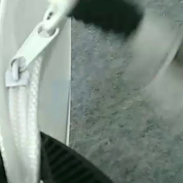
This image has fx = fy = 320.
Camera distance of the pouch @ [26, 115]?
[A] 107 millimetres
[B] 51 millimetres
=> A
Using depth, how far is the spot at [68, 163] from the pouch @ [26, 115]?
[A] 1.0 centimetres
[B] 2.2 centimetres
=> B
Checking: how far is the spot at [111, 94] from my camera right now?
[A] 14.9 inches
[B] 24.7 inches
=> A
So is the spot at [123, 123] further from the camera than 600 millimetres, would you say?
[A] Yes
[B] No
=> B
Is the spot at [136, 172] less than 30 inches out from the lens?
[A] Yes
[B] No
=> A
